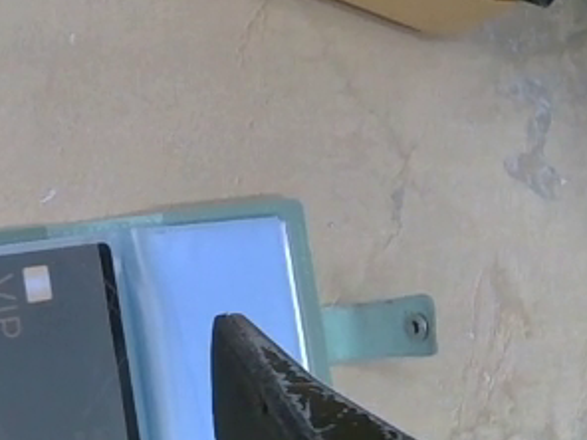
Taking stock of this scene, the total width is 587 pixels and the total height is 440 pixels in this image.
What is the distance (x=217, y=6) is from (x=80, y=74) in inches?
2.64

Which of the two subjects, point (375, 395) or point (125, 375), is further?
point (375, 395)

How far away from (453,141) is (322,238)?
8.5 centimetres

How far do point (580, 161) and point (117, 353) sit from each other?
0.854 feet

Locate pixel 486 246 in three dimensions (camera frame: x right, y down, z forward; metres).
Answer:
(0.080, 0.011, 0.393)

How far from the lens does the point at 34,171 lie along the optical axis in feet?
0.917

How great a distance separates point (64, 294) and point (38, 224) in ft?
0.097

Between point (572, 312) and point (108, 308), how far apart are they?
0.232 m

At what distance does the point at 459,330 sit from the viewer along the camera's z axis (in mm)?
376

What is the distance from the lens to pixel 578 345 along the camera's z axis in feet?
1.360

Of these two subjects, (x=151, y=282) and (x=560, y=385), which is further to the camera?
(x=560, y=385)

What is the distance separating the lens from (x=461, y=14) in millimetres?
366

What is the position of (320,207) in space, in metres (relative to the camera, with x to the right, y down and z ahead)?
(0.009, -0.005, 0.346)

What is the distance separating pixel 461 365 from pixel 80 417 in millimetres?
174

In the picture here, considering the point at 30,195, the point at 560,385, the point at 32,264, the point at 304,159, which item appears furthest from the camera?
the point at 560,385

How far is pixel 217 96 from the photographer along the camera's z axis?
0.326 meters

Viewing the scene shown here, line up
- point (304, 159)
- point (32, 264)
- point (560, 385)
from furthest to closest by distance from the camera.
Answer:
point (560, 385)
point (304, 159)
point (32, 264)

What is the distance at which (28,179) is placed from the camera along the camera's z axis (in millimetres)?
278

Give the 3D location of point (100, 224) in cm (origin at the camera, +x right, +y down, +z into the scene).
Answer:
(-6.7, 0.2, 28.8)

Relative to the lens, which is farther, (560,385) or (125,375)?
(560,385)

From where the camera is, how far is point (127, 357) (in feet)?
0.898

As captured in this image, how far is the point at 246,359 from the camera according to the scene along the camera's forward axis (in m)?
0.119

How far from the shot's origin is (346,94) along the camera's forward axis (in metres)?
0.362
